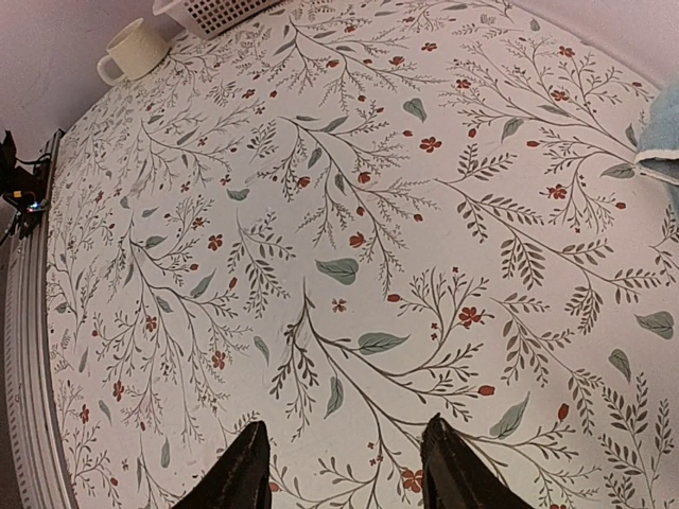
Prompt: Range to point 56,186 in mm? A rough figure will do. Write numbers in words.
Response: Four hundred ninety-eight millimetres.

Prompt: Camera-to-point 552,332 range in mm? A rough figure will do. Write numbers in words.
Response: One hundred ninety-two millimetres.

Prompt: Where along the depth axis is point 402,260, counting from the camera in mm? A rough figure will do. Write numbers in words.
Response: Two hundred forty-four millimetres.

